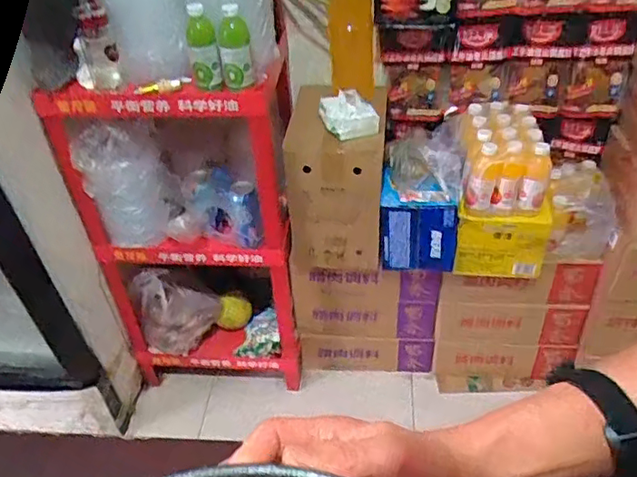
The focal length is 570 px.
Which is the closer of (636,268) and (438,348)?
(636,268)

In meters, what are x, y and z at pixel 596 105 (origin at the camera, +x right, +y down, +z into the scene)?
(0.605, -0.289, 1.249)

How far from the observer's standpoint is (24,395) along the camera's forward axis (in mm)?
1373

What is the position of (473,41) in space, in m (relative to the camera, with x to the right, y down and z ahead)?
(0.321, -0.409, 1.190)

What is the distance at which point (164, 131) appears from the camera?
1354 mm

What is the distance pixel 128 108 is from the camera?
1.095m

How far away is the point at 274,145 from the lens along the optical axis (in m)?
1.160

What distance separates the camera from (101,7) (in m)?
1.098

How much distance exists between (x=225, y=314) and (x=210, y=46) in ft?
2.470

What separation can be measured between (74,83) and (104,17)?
14.5 centimetres

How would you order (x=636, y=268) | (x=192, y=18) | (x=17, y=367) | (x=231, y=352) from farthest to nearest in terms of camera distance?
(x=231, y=352), (x=17, y=367), (x=636, y=268), (x=192, y=18)

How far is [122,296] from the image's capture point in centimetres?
142.9

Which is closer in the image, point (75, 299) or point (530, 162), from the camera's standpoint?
point (530, 162)

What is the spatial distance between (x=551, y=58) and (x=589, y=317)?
0.605 meters

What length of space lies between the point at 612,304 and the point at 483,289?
28.6 centimetres

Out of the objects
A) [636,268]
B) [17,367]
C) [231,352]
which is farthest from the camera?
[231,352]

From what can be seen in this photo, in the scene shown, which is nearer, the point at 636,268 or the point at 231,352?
the point at 636,268

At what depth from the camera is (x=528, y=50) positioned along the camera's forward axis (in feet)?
3.930

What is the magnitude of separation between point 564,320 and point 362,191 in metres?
0.638

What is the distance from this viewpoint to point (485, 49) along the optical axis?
1.197 m

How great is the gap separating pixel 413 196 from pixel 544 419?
885 mm

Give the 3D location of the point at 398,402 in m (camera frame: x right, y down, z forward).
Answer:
(0.228, 0.464, 1.627)

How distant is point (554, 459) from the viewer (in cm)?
34.9
